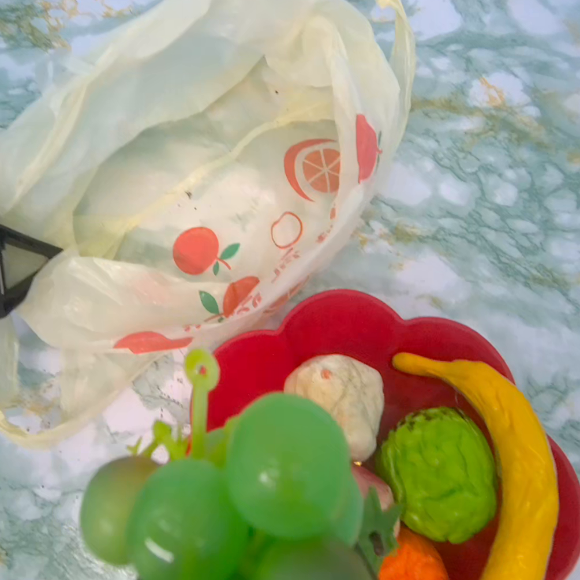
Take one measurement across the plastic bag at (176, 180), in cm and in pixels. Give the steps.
True span: about 20.9 cm
Opposite edges: (96, 48), (261, 318)
Apparent span = sqrt((261 - 96)^2 + (318 - 48)^2) = 316 px
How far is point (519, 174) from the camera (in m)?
0.35
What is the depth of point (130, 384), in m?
0.33
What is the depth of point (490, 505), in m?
0.22
